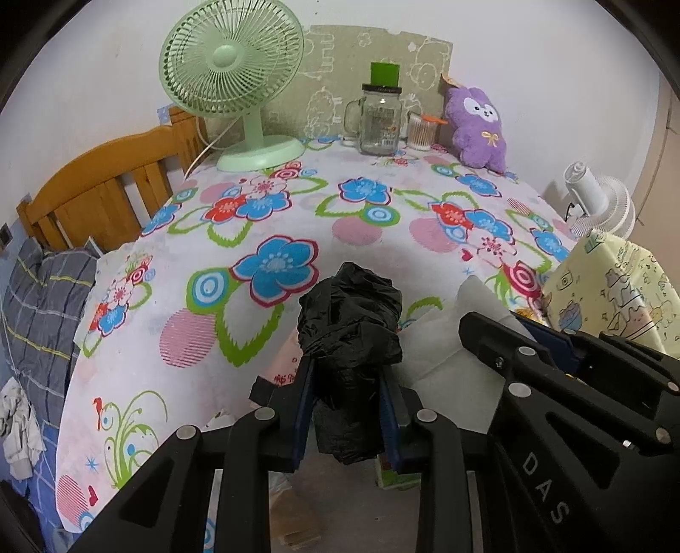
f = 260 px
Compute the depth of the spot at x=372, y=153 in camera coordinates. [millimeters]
434 mm

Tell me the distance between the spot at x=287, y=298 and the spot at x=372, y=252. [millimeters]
96 mm

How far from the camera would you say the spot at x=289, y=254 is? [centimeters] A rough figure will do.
25 cm

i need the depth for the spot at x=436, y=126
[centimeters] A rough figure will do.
43 cm

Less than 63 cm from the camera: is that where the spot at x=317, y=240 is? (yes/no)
yes

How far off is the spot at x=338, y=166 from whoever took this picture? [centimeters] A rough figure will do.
40 cm

